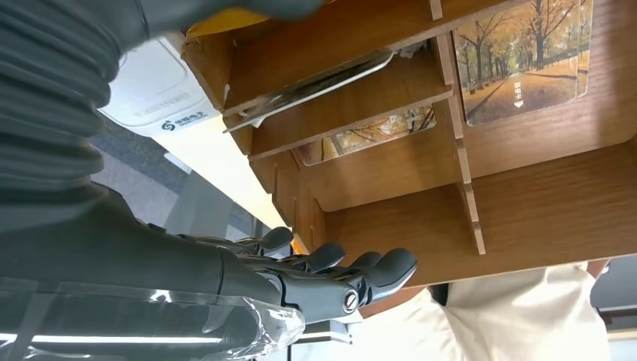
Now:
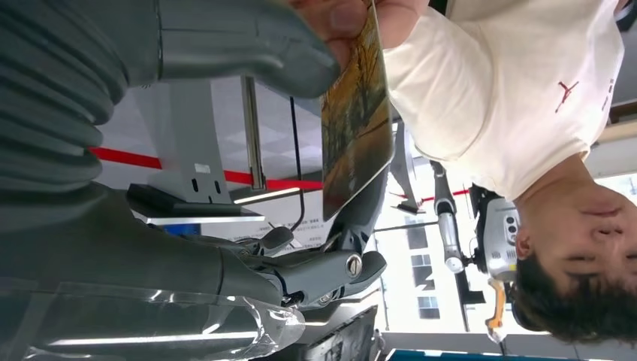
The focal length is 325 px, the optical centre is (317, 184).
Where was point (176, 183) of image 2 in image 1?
out of view
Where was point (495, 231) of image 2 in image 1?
out of view
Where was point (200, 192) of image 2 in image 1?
out of view
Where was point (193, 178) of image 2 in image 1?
out of view
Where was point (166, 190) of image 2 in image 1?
out of view
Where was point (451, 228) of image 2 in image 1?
out of view
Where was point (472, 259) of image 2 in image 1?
out of view
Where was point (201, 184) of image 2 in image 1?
out of view
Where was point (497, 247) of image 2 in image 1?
out of view
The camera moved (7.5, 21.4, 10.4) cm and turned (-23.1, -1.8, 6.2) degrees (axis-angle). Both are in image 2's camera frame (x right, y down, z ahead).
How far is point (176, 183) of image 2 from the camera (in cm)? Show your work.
In image 1: out of view, so can't triangulate
Estimated depth ≈ 101.8 cm
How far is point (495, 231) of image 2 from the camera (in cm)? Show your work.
In image 1: out of view, so can't triangulate
Estimated depth ≈ 156.0 cm
